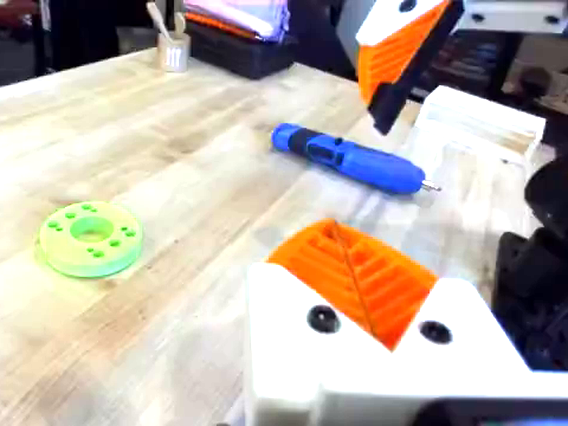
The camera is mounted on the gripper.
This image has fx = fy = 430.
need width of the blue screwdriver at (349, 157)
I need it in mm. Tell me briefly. Somewhere near 44 millimetres.
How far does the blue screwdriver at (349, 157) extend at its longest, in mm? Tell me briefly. It measures roughly 205 millimetres.
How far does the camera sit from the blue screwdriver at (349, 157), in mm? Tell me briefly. I'd estimate 557 millimetres.
